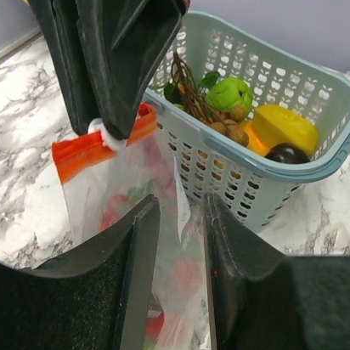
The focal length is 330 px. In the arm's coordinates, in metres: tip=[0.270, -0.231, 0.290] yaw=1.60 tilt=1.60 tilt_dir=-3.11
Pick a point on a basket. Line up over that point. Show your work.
Basket: pixel (330, 168)
Where the gripper would land: (166, 347)
Error right in the image: about 0.144 m
Error up in the image: about 0.116 m
Image right, in the arm's axes = (cos(yaw), sin(yaw)) = (cos(1.60), sin(1.60)) = (-0.029, 1.000)
Image up, in the arm's axes = (-sin(yaw), cos(yaw)) = (-1.000, -0.029)
Move = error right * image right + error up * image up = 0.144 * (-0.029, 1.000) + 0.116 * (-1.000, -0.029) = (-0.120, 0.141) m
Goal = tip + move = (0.270, -0.231) + (-0.120, 0.141) = (0.150, -0.090) m
Length of the move = sqrt((-0.120)^2 + 0.141^2) = 0.185 m
Already lined up (within 0.02 m)? 0.185 >= 0.02, so no
